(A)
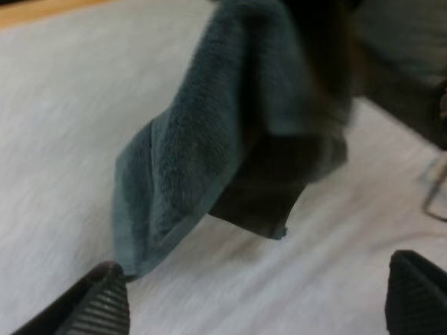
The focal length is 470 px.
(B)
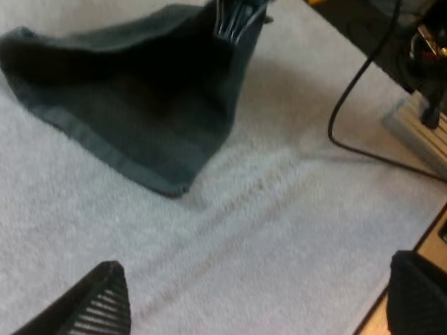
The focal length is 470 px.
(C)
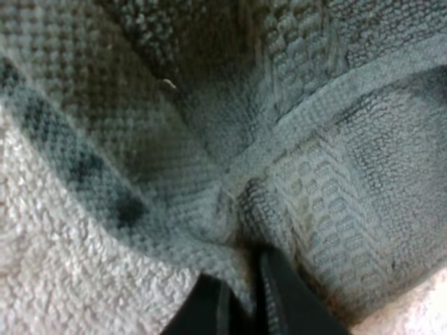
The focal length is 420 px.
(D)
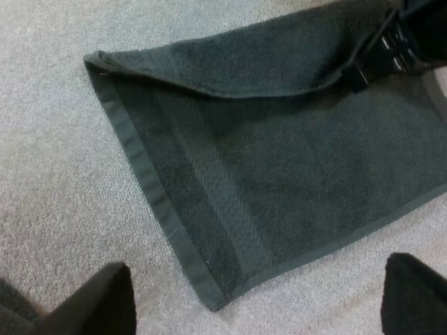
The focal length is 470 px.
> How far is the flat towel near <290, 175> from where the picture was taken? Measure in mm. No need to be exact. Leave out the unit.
405
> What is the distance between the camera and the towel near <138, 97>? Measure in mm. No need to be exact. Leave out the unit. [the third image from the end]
492
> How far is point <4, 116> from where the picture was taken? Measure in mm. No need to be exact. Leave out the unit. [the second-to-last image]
88
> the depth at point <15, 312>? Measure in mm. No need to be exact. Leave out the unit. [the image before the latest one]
103
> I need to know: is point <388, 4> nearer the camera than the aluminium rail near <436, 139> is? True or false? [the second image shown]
false
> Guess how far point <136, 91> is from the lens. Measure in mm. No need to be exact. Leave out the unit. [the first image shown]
615
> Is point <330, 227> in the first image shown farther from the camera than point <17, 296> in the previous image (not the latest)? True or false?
true
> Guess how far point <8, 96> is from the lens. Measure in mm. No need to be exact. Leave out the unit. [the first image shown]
560
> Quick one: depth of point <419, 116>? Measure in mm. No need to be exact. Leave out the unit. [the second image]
605
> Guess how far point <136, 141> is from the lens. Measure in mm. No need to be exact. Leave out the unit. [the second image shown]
461
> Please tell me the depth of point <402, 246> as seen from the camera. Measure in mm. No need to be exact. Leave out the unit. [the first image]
535
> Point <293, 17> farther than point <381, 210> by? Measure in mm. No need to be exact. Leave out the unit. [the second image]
144
